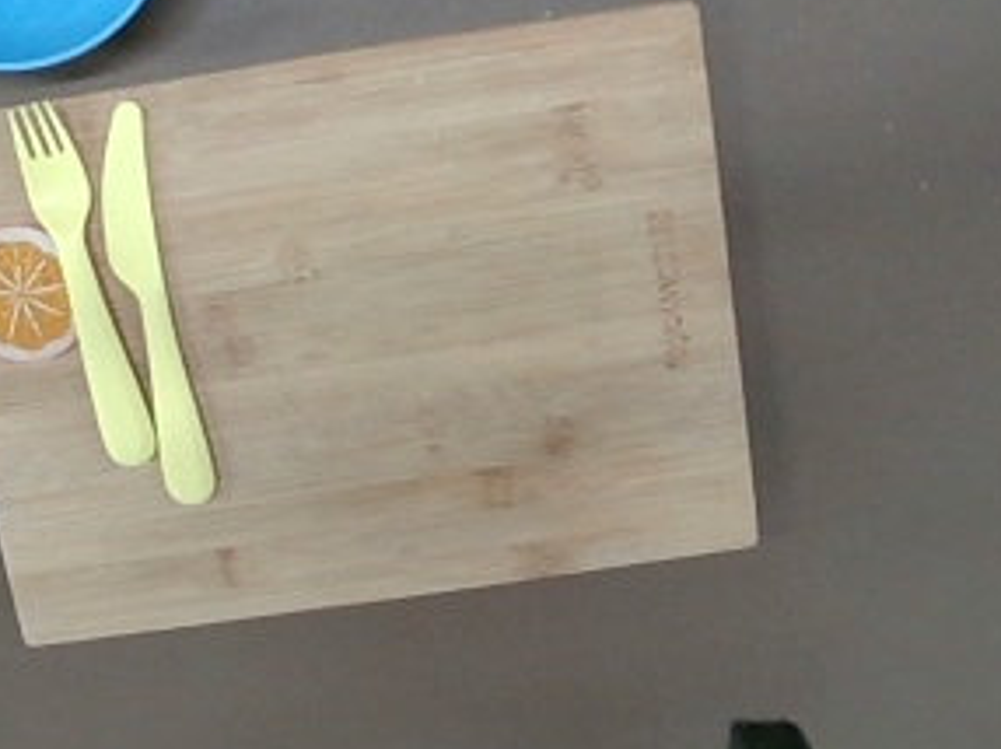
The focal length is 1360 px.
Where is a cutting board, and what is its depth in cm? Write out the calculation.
Position in the image: (449, 243)
Endpoints: (300, 61), (378, 595)
Size in the image = sqrt((378 - 300)^2 + (595 - 61)^2) = 540 px
Actual size ≈ 23.4 cm
Depth = focal length * actual size / size in the image = 1360 * 23.4 / 540 = 58.9 cm
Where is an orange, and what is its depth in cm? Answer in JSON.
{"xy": [12, 302], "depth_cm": 57.0}
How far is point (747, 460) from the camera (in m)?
0.583
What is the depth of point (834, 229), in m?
0.576
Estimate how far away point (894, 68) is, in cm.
56.2
